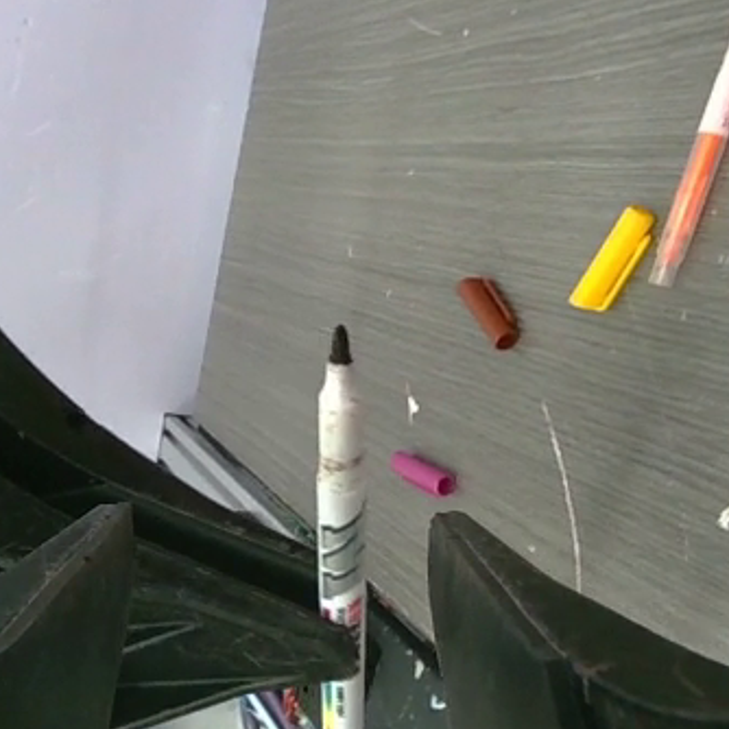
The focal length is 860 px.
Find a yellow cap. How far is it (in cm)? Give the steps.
Pixel: (631, 234)
Edges: (586, 308), (647, 210)
Size in the image = sqrt((647 - 586)^2 + (308 - 210)^2) = 115 px
Actual size ≈ 4.1 cm
Depth = focal length * actual size / size in the image = 860 * 4.1 / 115 = 30.7 cm
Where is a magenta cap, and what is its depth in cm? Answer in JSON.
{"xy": [437, 481], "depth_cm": 40.3}
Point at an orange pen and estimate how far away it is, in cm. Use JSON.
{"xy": [727, 97], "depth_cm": 27.8}
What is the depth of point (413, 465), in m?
0.42
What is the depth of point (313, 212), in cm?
56.5
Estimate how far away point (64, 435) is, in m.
0.20
